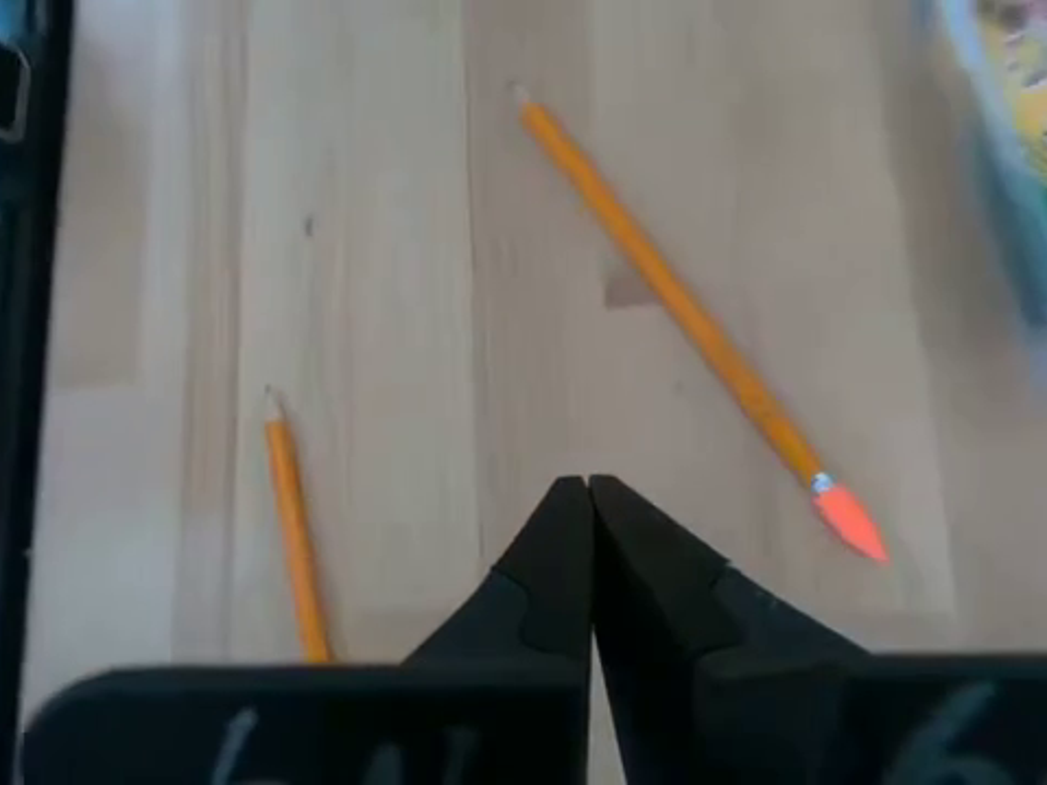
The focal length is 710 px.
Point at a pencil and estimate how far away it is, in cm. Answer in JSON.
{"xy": [840, 508], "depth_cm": 20.9}
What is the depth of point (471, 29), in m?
0.274
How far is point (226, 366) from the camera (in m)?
0.274
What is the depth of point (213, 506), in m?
0.264
